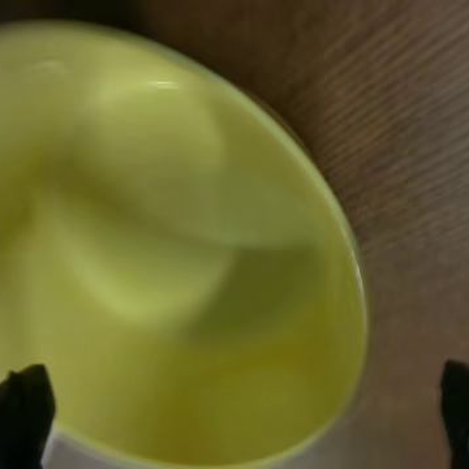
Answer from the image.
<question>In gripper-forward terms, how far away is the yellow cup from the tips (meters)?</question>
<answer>0.063m</answer>
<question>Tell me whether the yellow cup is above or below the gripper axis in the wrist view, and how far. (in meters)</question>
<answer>0.007m up</answer>
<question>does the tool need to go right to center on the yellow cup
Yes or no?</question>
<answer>no</answer>
